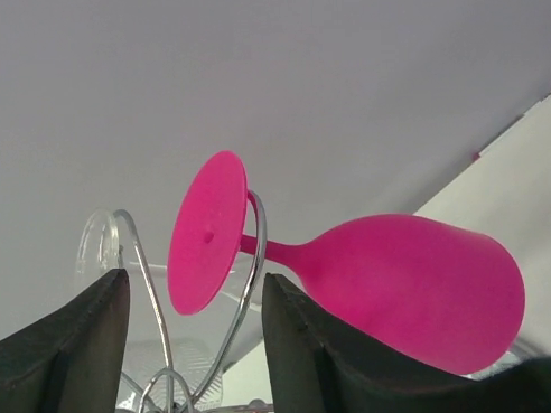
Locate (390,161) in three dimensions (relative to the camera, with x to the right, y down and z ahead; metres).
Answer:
(0.105, -0.041, 0.477)

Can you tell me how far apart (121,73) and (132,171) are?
0.087 meters

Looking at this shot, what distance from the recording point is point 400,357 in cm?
8.7

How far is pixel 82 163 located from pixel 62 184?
0.080 ft

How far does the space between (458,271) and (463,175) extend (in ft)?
0.927

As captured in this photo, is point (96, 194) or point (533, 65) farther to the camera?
point (533, 65)

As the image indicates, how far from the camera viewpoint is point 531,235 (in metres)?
0.449

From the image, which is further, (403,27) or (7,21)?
(403,27)

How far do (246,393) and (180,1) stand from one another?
52.5 centimetres

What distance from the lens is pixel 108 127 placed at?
1.091 ft

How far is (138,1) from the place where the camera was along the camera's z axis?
0.917 ft

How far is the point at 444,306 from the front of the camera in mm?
243

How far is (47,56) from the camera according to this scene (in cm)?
28.2

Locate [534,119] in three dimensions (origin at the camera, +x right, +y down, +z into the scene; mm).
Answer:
(227, -77, 470)

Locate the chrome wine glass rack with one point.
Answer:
[226, 335]

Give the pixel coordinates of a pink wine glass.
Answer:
(404, 290)

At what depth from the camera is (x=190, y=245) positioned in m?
0.226

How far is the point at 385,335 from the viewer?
0.238 meters
